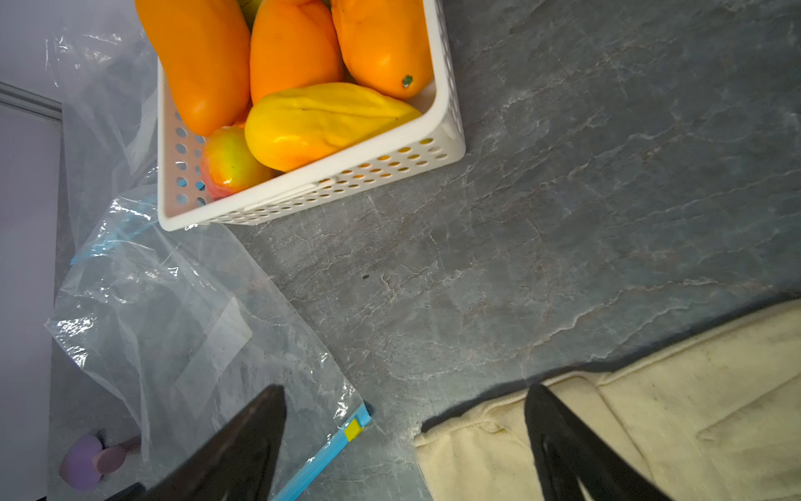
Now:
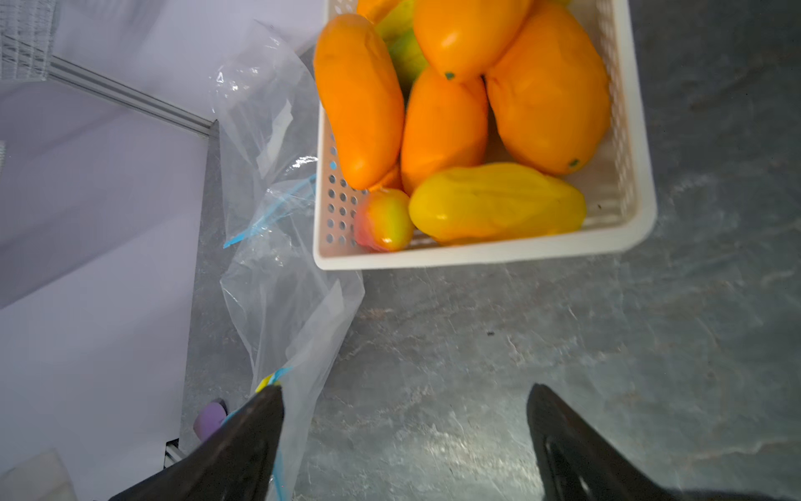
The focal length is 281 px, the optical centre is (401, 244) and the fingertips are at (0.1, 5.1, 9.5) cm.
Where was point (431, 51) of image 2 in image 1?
out of view
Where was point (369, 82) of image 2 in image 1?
[195, 8]
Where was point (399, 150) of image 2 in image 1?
[248, 92]
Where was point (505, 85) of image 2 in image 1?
[338, 5]
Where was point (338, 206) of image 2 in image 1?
[192, 163]
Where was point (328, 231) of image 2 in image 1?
[179, 190]
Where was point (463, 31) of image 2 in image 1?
out of view
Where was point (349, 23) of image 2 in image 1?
out of view
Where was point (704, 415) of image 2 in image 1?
[537, 305]
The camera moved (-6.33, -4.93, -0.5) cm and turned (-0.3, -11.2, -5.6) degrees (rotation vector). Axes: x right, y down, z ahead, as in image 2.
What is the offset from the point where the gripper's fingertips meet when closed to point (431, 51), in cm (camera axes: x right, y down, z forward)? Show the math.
Match in image 1: out of view, so can't triangulate
Depth ≈ 19.0 cm
Right of the camera ≈ 2.0 cm
Down from the camera ≈ -12.2 cm
From the fingertips = (right, down, depth) - fingertips = (2.0, -12.2, 19.0) - (0.1, 5.1, 9.5) = (1.9, -17.3, 9.5) cm
Between the fingers? no
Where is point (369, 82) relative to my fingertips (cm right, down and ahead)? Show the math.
Match in image 1: (195, 8)
Lens distortion: small
Without the rotation = (195, 8) rotated by (0.3, 11.2, 5.6) degrees = (290, 16)
Disparity in x = 290 - 369 = -79 px
Pixels from centre = 290 - 401 = -111 px
Depth = (focal length · move right - pixels from centre · move ahead) / disparity = (281 · (-6.33) - (-111) · (-0.5)) / (-79) = (-1778.73 - 55.5) / (-79) = -1834.23 / (-79) = 23.2 cm
Right of the camera ≈ -2.7 cm
Down from the camera ≈ -12.4 cm
From the fingertips = (right, down, depth) - fingertips = (-2.7, -12.4, 23.2) - (0.1, 5.1, 9.5) = (-2.8, -17.5, 13.7) cm
Between the fingers? no
